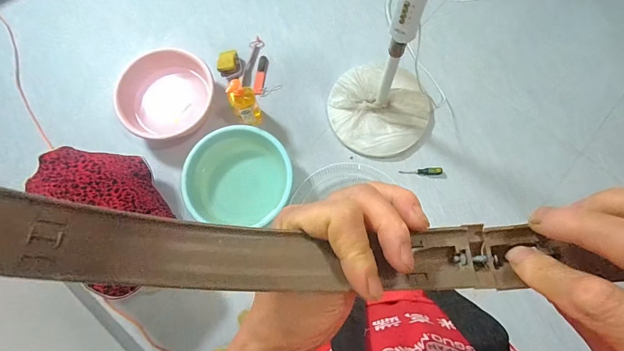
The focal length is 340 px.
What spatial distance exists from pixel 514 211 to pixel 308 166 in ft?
2.671

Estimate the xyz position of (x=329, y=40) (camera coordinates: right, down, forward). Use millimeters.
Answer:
(77, -590, 1504)

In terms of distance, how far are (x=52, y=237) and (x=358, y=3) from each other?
1648 millimetres

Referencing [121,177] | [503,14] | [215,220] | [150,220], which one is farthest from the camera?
[503,14]

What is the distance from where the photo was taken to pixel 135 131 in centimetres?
128.2

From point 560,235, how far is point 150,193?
4.111 feet

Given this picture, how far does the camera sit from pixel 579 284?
0.447ft

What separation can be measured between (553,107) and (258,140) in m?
1.233

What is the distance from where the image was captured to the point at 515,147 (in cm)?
139.4

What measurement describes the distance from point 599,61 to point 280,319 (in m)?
1.930

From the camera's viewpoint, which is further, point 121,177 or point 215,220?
point 215,220

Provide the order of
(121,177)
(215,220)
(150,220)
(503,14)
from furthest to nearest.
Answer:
(503,14) > (215,220) > (121,177) > (150,220)

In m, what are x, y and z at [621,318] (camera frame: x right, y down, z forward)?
(0.113, 0.052, 0.125)

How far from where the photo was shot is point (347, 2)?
154.7 centimetres

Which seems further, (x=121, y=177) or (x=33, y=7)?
(x=33, y=7)

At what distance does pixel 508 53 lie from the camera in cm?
148.0

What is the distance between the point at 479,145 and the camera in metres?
1.384

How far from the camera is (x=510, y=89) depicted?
146.5 cm

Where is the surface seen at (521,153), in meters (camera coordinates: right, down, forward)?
(0.844, -0.089, 1.379)

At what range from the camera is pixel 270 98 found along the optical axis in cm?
145.0

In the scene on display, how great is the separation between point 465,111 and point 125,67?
1.458 meters

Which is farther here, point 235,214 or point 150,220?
point 235,214

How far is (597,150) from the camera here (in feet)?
4.379
